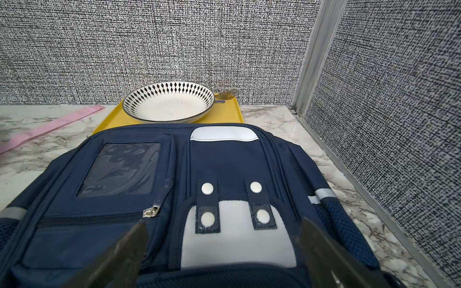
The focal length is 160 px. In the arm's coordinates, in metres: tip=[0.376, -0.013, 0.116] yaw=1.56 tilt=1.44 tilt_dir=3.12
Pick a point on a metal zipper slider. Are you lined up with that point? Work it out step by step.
Metal zipper slider: pixel (149, 212)
Where the gripper would land if lowered vertically: (223, 276)
Error right in the image ≈ -0.077 m
Error up in the image ≈ 0.047 m
Image right, in the arm's axes = (cos(yaw), sin(yaw)) = (cos(1.56), sin(1.56)) = (0.011, 1.000)
Image up, in the arm's axes = (-sin(yaw), cos(yaw)) = (-1.000, 0.011)
Move = error right × image right + error up × image up = -0.077 × (0.011, 1.000) + 0.047 × (-1.000, 0.011) = (-0.048, -0.076) m
Target = tip + move = (0.376, -0.013) + (-0.048, -0.076) = (0.328, -0.089) m
Length of the move = √((-0.048)² + (-0.076)²) = 0.090 m
Lined up (within 0.02 m)? 0.090 ≥ 0.02, so no
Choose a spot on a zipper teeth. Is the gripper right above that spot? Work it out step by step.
Zipper teeth: pixel (51, 221)
Where the gripper would land if lowered vertically: (223, 276)
Error right in the image ≈ -0.168 m
Error up in the image ≈ 0.037 m
Image right, in the arm's axes = (cos(yaw), sin(yaw)) = (cos(1.56), sin(1.56)) = (0.011, 1.000)
Image up, in the arm's axes = (-sin(yaw), cos(yaw)) = (-1.000, 0.011)
Move = error right × image right + error up × image up = -0.168 × (0.011, 1.000) + 0.037 × (-1.000, 0.011) = (-0.039, -0.168) m
Target = tip + move = (0.376, -0.013) + (-0.039, -0.168) = (0.337, -0.181) m
Length of the move = √((-0.039)² + (-0.168)²) = 0.172 m
Lined up (within 0.02 m)? 0.172 ≥ 0.02, so no
